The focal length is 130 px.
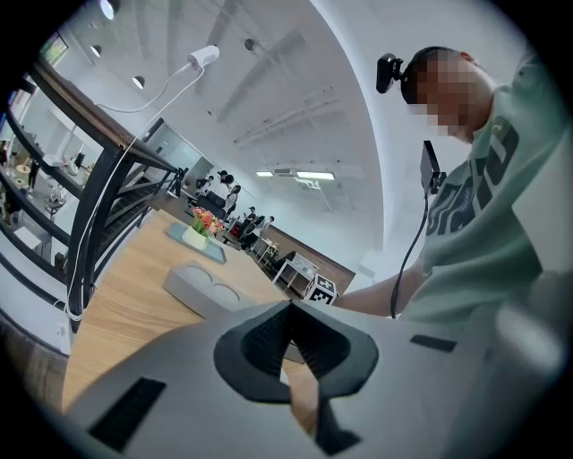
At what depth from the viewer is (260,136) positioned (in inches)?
149.62

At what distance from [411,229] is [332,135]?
2.796m

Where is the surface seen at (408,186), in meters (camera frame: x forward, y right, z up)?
(2.022, 2.348, 0.872)

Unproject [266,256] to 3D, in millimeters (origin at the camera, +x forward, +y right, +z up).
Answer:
(4519, -706, -848)

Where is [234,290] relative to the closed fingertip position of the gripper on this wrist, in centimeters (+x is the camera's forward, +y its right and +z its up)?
(26.5, -16.8, -12.2)

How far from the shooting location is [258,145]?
4.470 meters

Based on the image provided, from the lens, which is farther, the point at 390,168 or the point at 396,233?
the point at 396,233

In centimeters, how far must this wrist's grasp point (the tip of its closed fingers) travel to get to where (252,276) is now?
75.2

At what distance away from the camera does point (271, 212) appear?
5.607 meters

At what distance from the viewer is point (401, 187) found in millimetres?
2078

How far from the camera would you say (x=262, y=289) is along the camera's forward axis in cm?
71.5

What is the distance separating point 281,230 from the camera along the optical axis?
5.110 m

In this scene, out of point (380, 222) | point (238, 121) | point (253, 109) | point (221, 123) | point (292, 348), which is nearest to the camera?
point (292, 348)

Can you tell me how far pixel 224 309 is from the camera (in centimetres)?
27.4

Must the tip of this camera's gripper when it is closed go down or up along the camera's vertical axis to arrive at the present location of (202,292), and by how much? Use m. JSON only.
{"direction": "down", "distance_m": 0.087}

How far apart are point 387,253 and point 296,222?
119.31 inches

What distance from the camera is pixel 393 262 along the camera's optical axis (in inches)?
98.36

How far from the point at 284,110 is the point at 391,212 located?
319.8 cm

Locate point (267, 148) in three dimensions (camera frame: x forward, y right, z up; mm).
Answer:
(4315, -702, 2960)

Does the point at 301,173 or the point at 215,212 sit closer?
the point at 215,212

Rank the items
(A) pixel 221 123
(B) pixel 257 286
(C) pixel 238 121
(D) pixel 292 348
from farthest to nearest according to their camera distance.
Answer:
1. (A) pixel 221 123
2. (C) pixel 238 121
3. (B) pixel 257 286
4. (D) pixel 292 348

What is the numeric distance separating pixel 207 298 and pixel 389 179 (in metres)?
2.040

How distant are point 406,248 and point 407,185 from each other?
1.401 meters

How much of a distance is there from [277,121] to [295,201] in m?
3.020

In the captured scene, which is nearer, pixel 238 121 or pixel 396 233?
pixel 396 233

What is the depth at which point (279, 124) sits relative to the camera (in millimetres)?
2860

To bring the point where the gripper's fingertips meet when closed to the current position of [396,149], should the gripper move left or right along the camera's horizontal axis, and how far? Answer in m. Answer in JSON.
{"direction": "right", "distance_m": 1.497}
